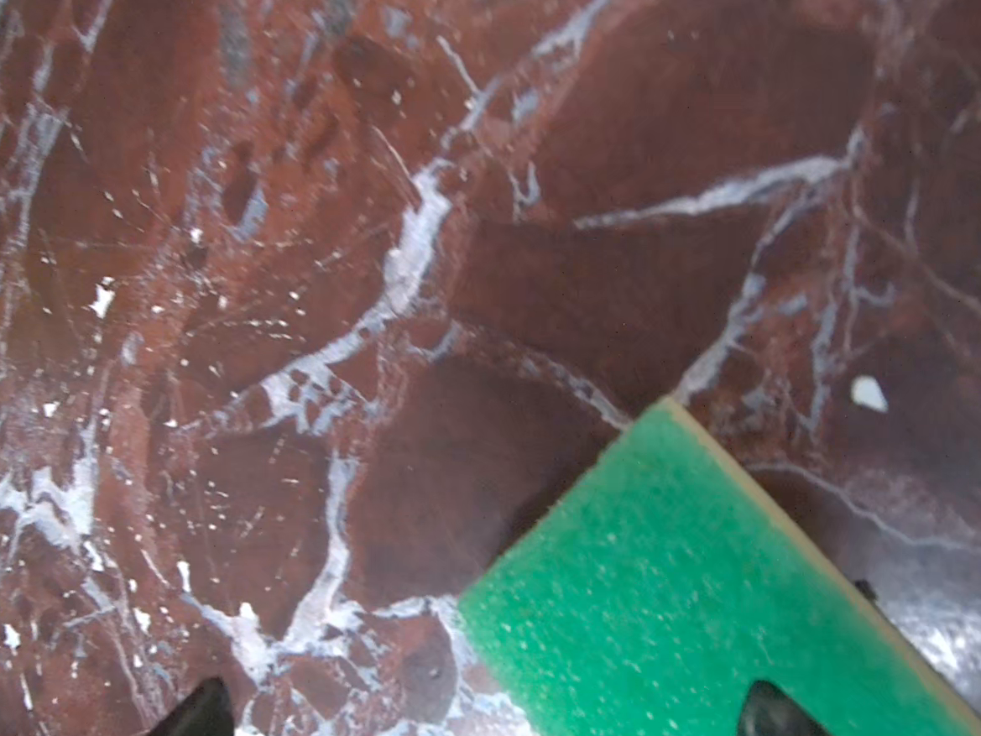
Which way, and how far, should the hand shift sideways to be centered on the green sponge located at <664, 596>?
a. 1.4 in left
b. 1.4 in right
b
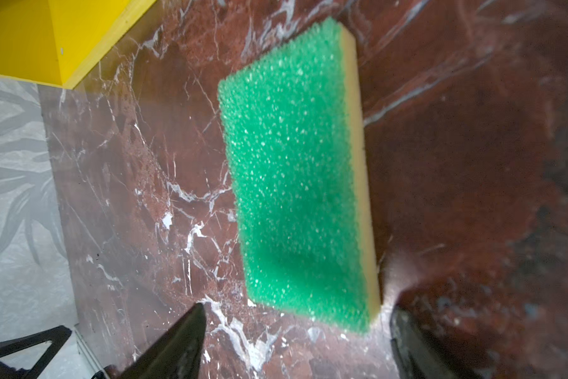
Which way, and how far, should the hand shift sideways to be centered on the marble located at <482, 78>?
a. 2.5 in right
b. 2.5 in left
a
